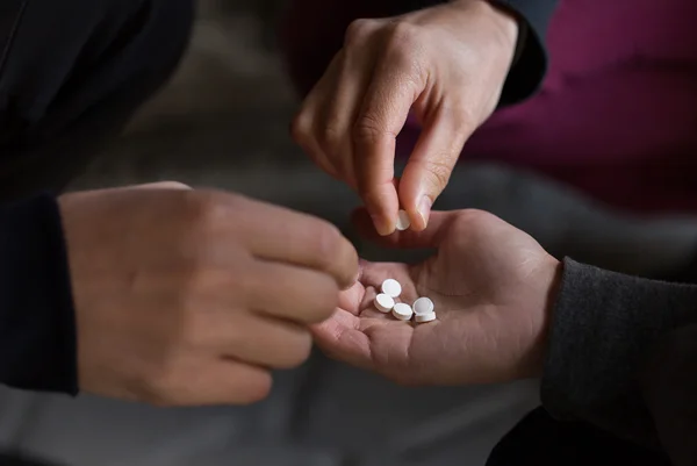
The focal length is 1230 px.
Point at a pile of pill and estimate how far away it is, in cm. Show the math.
Pixel: (403, 308)
Edges: (378, 294), (435, 318)
Span in pixels = sqrt((435 - 378)^2 + (318 - 294)^2) = 62 px
Real span: about 2.6 cm
Distance = focal length * real span / span in pixels = 1230 * 2.6 / 62 = 51.6 cm
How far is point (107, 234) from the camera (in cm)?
40.6
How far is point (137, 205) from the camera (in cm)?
40.9
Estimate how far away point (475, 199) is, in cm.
66.4
